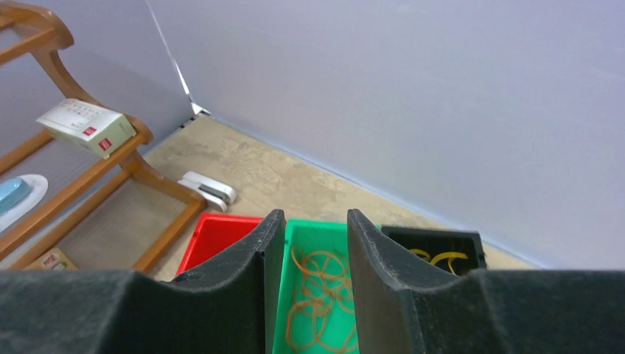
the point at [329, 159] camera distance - 57 cm.
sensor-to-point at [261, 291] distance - 9 cm.
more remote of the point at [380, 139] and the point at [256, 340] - The point at [380, 139].
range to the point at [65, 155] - 47 cm.
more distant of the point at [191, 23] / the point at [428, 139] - The point at [191, 23].
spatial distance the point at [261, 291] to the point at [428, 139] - 37 cm.
